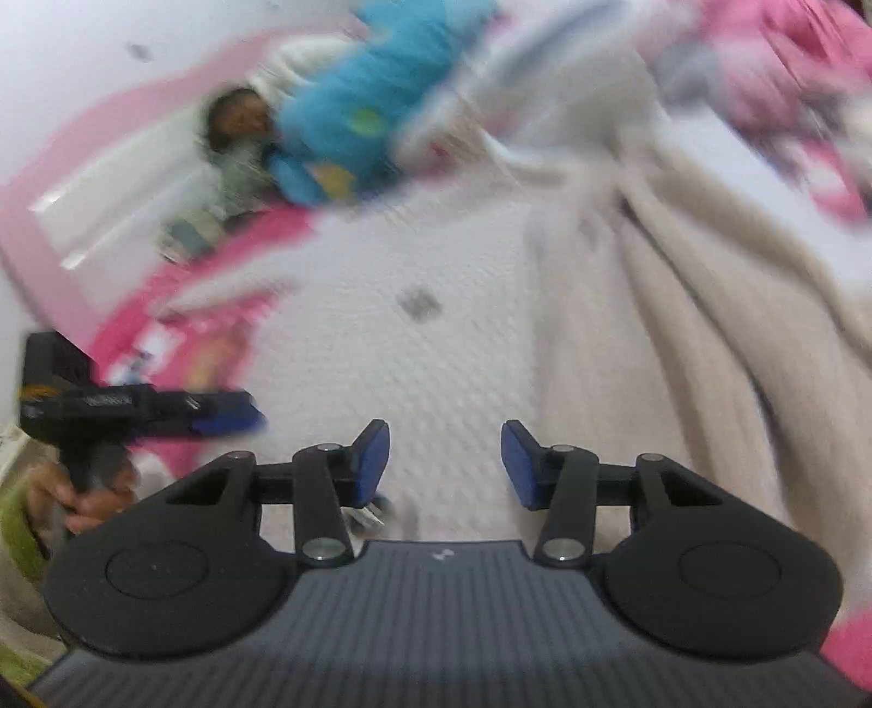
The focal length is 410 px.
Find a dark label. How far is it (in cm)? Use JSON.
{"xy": [418, 303], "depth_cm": 28.3}
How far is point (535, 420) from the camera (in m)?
0.18
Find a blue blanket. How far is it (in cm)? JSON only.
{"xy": [349, 120], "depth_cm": 56.5}
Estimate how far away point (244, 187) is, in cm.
81.0
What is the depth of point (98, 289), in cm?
71.7
